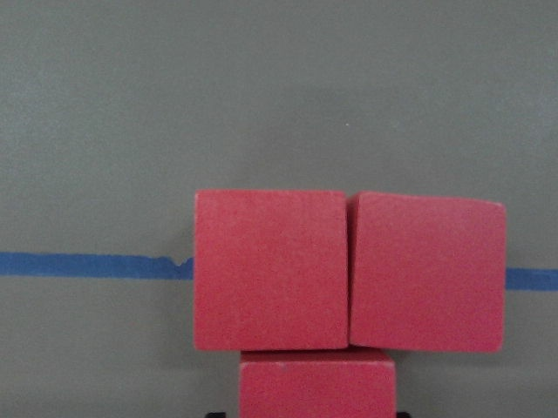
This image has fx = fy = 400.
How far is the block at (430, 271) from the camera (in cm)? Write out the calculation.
Real span ~ 5.2 cm
Edge pixels: (350, 269), (504, 274)
Span in pixels = sqrt((504 - 350)**2 + (274 - 269)**2) = 154 px
Distance from the camera = focal length * real span / span in pixels = 400 * 5.2 / 154 = 13.5 cm
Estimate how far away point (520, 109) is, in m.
0.19
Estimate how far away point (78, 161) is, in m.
0.18
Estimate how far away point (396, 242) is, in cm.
13.2
